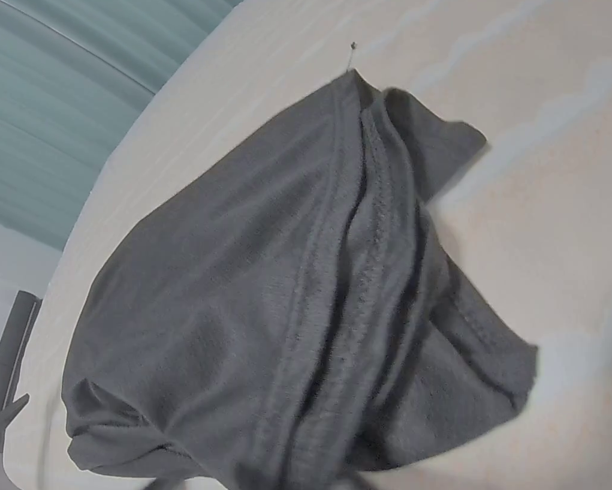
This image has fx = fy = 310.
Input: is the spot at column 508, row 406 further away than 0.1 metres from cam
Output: No
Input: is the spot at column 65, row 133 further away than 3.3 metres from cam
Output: No
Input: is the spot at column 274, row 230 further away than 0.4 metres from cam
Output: No
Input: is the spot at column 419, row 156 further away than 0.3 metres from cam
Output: No
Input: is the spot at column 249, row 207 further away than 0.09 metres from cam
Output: Yes
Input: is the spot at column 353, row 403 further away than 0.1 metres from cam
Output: No
